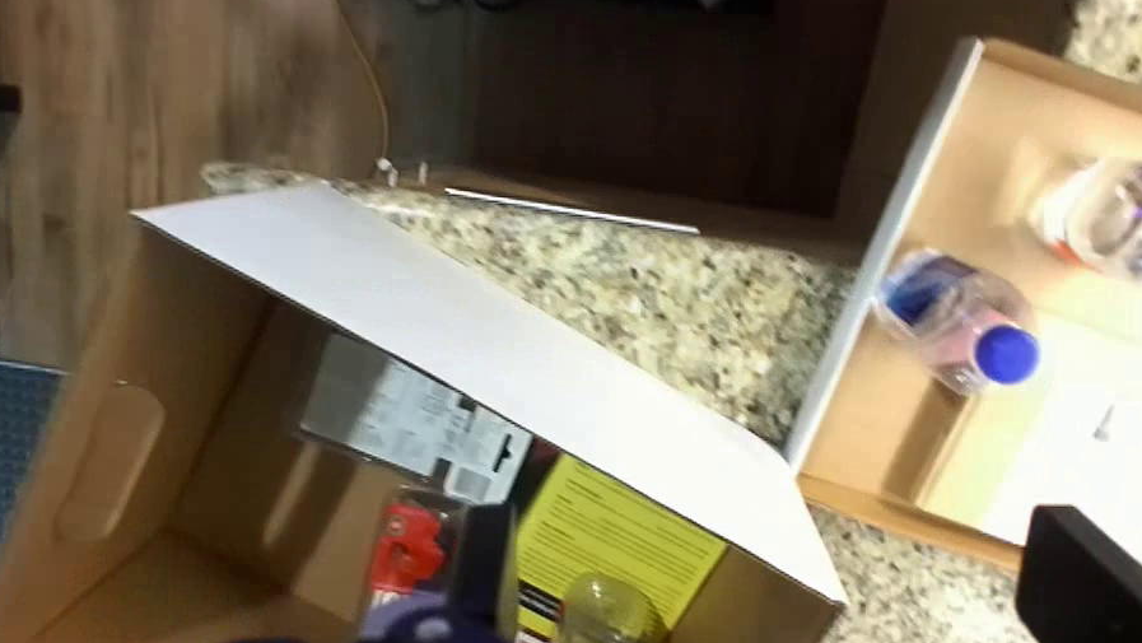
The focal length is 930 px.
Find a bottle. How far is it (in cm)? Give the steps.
Location: (955, 310)
Endpoints: (922, 358), (1005, 280)
Span in pixels = sqrt((1005 - 922)^2 + (358 - 280)^2) = 114 px
Actual span: about 6.3 cm
Distance = focal length * actual span / span in pixels = 930 * 6.3 / 114 = 51.4 cm
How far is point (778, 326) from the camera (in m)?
0.679
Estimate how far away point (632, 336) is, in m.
0.686
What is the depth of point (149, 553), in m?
0.720
